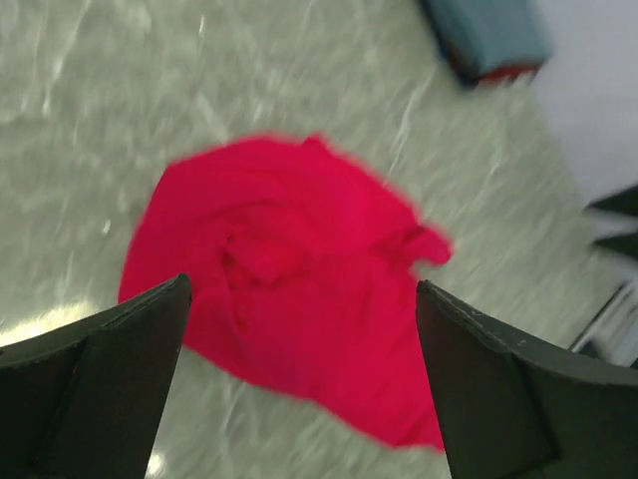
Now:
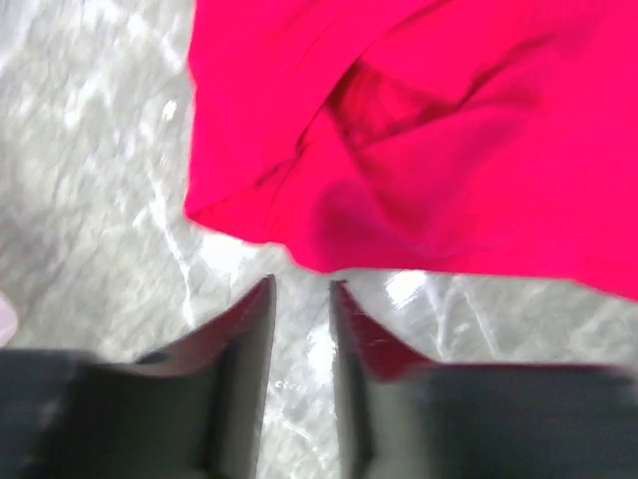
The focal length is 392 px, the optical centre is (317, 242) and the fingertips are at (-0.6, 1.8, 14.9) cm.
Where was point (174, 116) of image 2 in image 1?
[107, 233]
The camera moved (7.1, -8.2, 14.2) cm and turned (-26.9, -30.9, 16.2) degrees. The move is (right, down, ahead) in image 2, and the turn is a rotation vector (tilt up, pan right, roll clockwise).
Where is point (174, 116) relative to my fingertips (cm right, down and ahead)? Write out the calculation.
Match in image 1: (107, 233)
Lens distortion: small
With the camera's turn undone = (107, 233) rotated by (26.9, 30.9, -16.2) degrees = (308, 75)
Shift in x = 308 - 174 = 134 px
Pixels from centre = 308 - 317 = -9 px
Depth = (focal length * move right - pixels from centre * move ahead) / shift = (392 * 7.1 - (-9) * 14.2) / 134 = (2783.2 - (-127.8)) / 134 = 2911 / 134 = 21.7 cm
Right of the camera = (x - centre x) * depth / focal length = (174 - 317) * 21.7 / 392 = -7.9 cm
Down from the camera = (y - centre y) * depth / focal length = (116 - 242) * 21.7 / 392 = -7.0 cm
Offset = (right, down, depth) - fingertips = (-7.9, -7.0, 21.7) - (-0.6, 1.8, 14.9) = (-7.3, -8.8, 6.8) cm
Between the fingers? no
